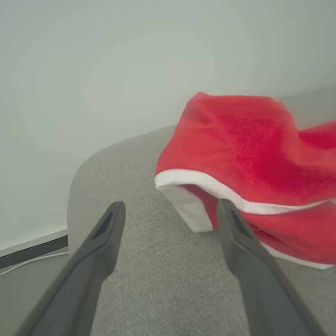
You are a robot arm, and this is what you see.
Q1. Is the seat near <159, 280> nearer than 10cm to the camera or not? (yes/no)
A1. no

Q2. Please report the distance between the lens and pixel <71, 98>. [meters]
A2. 0.488

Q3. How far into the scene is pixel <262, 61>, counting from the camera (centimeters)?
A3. 57.0

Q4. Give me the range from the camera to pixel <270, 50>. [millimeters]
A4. 553

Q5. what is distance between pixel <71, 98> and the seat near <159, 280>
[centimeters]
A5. 44.0

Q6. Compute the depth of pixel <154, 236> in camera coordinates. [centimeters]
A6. 19.8

